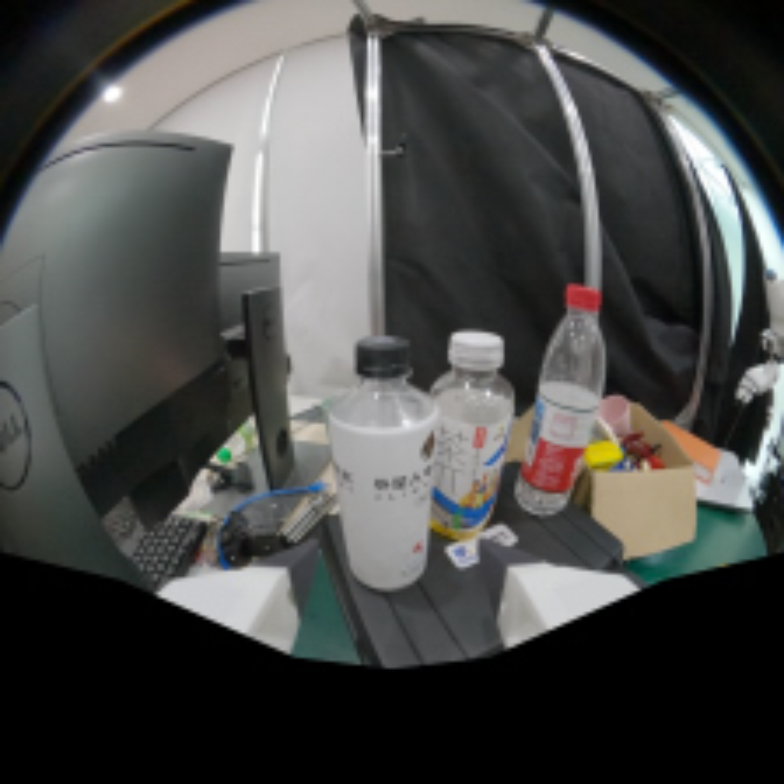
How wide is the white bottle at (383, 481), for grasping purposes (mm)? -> 55 millimetres
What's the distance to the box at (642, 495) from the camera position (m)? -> 0.293 metres
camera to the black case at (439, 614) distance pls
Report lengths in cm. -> 18.4 centimetres
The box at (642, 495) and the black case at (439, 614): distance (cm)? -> 32.7 centimetres
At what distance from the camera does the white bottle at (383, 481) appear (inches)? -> 6.2 inches
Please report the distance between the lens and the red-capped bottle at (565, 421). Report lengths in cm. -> 22.7 centimetres
